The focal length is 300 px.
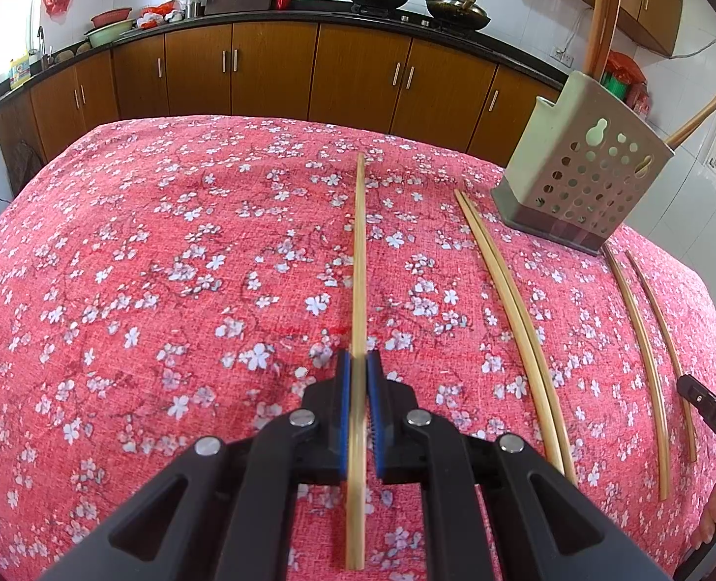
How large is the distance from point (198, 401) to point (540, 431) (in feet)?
0.522

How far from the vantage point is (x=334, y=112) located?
1.175 m

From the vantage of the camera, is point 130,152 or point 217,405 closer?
point 217,405

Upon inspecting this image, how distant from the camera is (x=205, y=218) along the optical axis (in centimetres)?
16.8

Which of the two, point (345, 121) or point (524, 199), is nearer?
point (524, 199)

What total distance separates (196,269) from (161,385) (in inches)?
2.57

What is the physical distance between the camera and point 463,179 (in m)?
0.255

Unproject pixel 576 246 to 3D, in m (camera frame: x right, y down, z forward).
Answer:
(0.207, -0.041, 0.230)

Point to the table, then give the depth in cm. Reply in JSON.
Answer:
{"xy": [159, 261], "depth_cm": 14.2}

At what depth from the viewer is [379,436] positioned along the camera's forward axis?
0.246ft

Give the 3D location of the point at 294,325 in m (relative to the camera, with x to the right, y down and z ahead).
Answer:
(-0.029, 0.016, 0.135)

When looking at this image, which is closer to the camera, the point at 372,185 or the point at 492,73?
the point at 372,185

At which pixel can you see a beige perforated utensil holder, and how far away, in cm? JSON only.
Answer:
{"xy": [585, 173], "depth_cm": 17.3}

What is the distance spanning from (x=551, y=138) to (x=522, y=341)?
5.78 inches

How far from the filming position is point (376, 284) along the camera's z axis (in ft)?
0.523

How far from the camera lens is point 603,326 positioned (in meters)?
0.174

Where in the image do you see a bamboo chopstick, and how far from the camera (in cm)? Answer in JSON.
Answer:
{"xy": [359, 261], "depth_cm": 16.1}

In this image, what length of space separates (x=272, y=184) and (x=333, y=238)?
2.69 inches

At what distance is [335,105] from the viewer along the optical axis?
3.765ft

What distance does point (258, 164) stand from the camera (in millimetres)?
213
